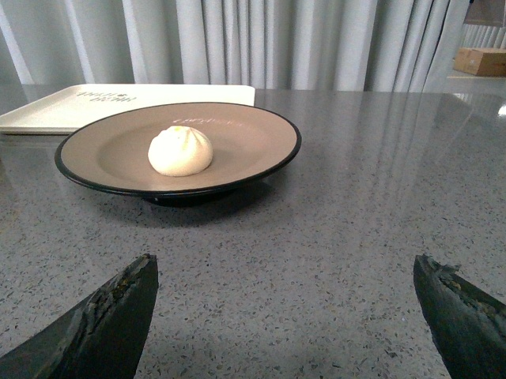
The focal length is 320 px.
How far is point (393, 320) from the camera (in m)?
0.18
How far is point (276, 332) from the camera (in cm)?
17.5
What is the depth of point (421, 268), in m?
0.10
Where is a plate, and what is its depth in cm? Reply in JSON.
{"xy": [255, 141], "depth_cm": 34.0}
